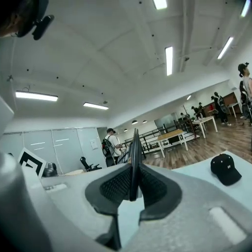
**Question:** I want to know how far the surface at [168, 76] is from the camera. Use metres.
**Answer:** 3.113 m

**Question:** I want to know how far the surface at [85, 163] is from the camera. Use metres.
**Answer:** 2.451 m

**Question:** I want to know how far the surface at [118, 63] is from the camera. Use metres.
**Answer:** 2.216 m

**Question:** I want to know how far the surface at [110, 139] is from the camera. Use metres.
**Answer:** 1.873 m

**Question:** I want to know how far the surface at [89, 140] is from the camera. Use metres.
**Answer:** 3.505 m

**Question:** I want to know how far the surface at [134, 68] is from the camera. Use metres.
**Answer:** 2.529 m

